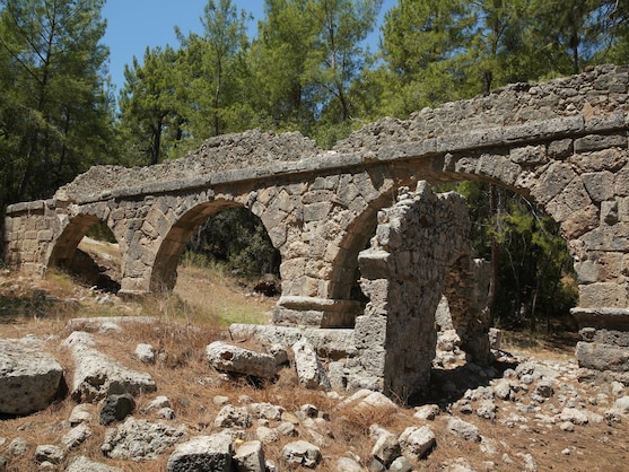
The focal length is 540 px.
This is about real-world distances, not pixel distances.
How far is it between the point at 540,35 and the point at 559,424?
7740 mm

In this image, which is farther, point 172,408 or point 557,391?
point 557,391

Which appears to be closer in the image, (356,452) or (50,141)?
(356,452)

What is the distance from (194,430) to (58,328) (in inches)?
133

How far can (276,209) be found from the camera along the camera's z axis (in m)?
9.03

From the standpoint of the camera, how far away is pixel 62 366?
4491mm

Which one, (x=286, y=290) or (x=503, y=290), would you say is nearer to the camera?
(x=286, y=290)

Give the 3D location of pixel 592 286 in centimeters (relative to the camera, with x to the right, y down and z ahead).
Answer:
(322, 58, 622)

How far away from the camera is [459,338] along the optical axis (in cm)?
790

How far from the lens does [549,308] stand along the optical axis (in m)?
13.7

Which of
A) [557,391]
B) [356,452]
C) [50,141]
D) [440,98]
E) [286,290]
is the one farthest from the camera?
[50,141]

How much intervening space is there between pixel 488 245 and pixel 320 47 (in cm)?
986

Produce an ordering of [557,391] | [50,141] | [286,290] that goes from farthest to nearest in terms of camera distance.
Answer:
[50,141], [286,290], [557,391]

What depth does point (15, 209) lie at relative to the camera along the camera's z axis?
1423 centimetres

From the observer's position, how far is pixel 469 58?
12.5 meters

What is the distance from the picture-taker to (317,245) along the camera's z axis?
8383mm

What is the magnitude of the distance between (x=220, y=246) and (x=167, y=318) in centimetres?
1355

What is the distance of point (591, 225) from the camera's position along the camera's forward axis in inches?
249

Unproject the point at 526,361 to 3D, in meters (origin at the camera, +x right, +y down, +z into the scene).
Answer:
(3.10, 1.84, 7.83)

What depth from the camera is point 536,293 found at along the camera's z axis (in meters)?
13.1

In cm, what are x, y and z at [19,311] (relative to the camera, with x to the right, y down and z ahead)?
(-452, 115, 825)

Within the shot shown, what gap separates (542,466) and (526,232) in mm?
9687

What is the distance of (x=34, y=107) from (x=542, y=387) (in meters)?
17.7
